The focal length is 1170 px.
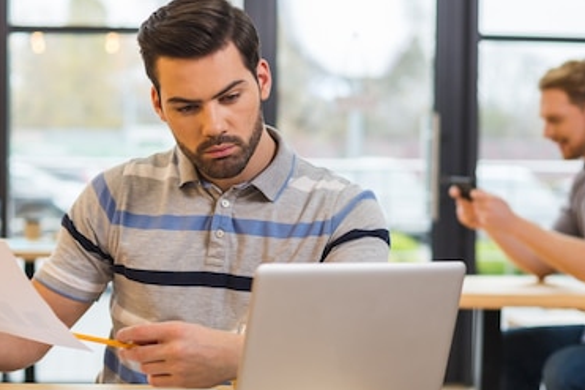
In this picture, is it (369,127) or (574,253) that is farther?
(369,127)

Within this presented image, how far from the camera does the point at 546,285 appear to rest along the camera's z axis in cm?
334

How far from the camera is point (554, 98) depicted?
3507 mm

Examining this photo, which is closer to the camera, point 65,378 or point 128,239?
point 128,239

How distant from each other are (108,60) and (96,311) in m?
1.19

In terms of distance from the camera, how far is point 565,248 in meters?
3.21

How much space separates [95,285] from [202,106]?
0.40 m

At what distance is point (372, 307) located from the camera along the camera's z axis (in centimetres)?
137

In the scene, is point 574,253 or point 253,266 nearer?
point 253,266

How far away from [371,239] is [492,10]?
13.1 ft

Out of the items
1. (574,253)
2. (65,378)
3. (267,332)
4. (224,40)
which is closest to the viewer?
(267,332)

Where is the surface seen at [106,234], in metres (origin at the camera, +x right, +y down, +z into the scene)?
(-0.33, 0.07, 2.09)

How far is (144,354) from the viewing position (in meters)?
1.55

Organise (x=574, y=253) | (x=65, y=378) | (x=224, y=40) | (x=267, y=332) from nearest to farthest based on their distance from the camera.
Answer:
(x=267, y=332) < (x=224, y=40) < (x=574, y=253) < (x=65, y=378)

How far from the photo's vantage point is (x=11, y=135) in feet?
18.3

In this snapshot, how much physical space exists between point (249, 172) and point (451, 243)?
3.77 m

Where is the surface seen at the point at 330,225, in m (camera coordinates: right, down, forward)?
(0.07, 0.05, 2.03)

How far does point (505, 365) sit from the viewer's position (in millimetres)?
3503

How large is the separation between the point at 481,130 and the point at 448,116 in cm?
19

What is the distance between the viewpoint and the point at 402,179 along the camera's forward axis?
5825 millimetres

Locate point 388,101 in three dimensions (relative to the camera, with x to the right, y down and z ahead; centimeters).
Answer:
(47, -46, 580)

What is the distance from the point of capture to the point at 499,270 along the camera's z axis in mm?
5817

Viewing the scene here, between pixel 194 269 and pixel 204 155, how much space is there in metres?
0.20
